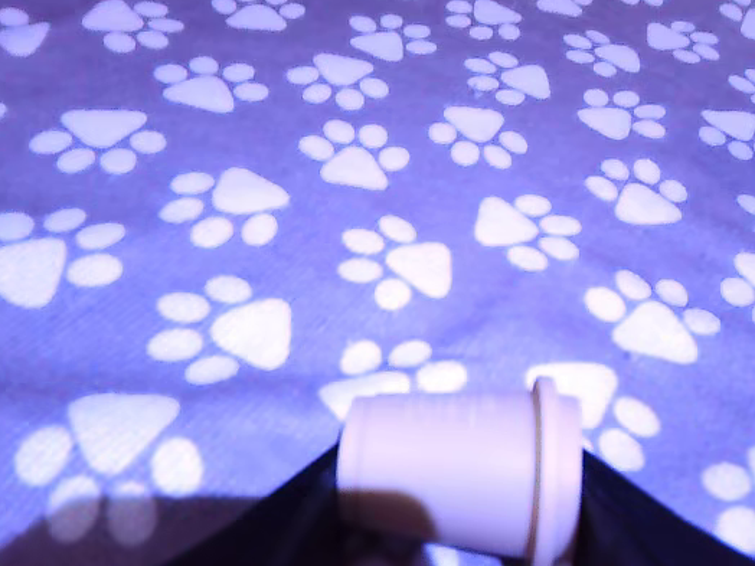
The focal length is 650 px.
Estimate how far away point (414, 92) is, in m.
0.224
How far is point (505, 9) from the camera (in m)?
0.271
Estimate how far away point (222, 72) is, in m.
0.215
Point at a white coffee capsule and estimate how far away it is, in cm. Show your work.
Position in the image: (443, 464)
Edges: (336, 471), (581, 481)
Size in pixels = √((581 - 336)² + (481 - 471)²) = 245 px
Physical size ≈ 4.2 cm
Depth = focal length × physical size / size in pixels = 650 × 4.2 / 245 = 11.1 cm
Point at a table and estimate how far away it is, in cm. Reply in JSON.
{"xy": [394, 183], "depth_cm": 19.3}
